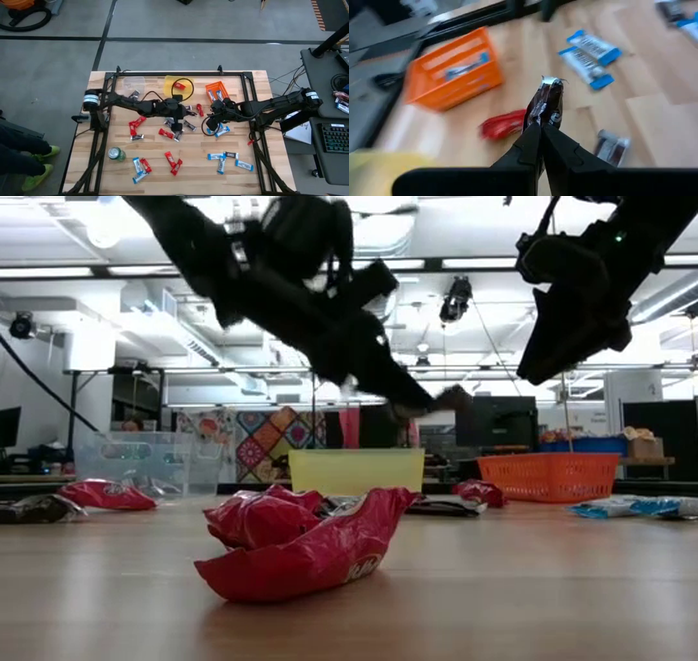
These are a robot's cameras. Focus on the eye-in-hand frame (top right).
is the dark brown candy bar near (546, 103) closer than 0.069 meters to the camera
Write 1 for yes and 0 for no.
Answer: 0
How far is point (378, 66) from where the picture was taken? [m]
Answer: 2.549
